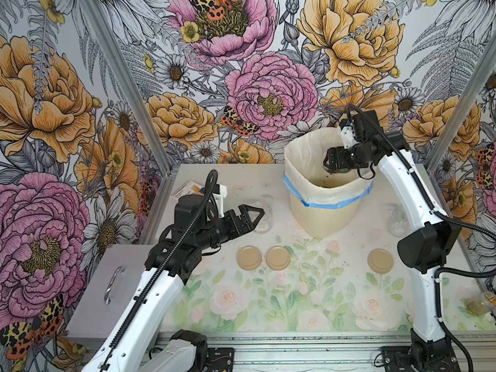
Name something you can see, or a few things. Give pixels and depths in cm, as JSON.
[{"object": "beige trash bin", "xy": [321, 224], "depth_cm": 103.7}, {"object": "small glass spice bottle", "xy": [481, 303], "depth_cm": 78.9}]
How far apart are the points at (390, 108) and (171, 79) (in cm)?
80.5
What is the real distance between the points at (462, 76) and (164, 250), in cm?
107.9
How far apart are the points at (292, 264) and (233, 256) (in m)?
0.207
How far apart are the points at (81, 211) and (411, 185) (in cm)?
84.7
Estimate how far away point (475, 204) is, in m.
0.993
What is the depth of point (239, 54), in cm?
90.0
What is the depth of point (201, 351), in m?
0.666
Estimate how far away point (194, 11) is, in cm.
81.2
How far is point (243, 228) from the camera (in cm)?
65.3
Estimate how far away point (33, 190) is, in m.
0.614
